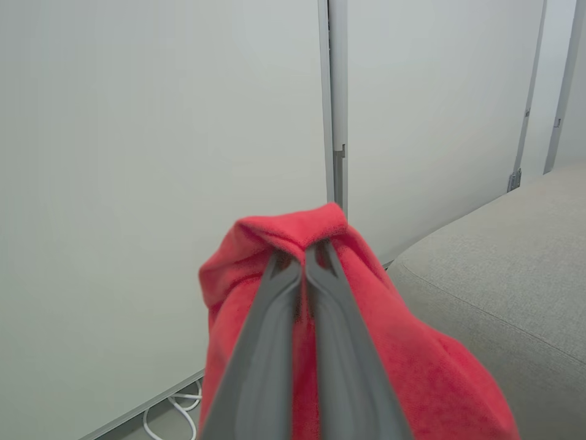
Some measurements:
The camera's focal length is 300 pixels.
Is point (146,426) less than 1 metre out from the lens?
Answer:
Yes
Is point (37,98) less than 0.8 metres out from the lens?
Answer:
Yes
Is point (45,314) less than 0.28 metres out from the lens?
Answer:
No
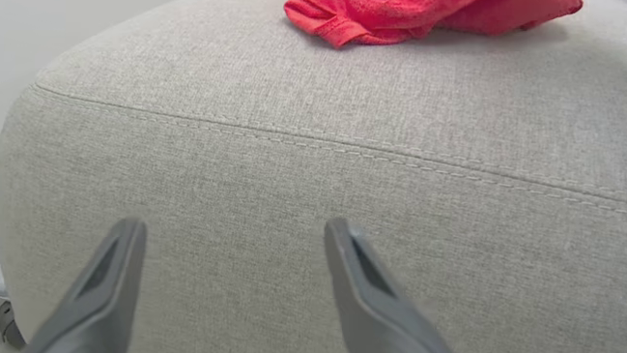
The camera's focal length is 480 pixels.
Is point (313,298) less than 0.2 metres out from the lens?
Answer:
No
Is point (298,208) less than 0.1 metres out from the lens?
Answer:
No
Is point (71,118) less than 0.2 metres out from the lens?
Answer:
No
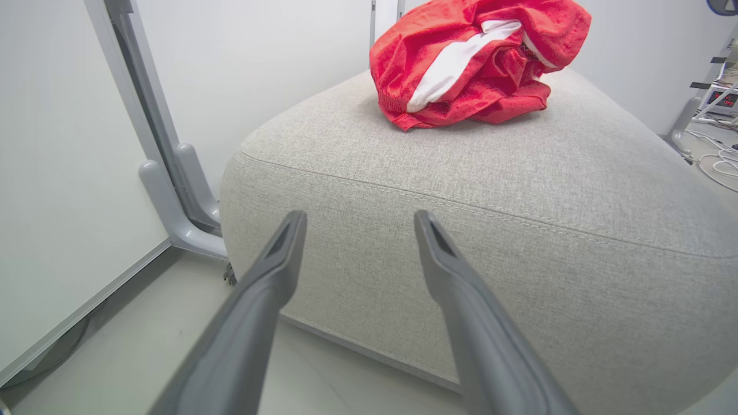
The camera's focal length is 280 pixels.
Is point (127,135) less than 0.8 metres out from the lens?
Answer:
Yes
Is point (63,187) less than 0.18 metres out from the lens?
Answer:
No
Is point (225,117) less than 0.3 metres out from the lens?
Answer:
No
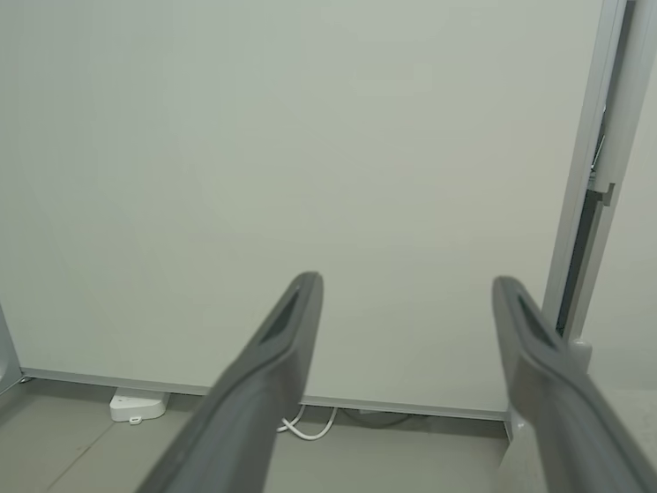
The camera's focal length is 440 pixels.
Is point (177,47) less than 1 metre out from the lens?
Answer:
Yes
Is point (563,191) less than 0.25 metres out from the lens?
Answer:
No
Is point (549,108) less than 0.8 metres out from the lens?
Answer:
Yes
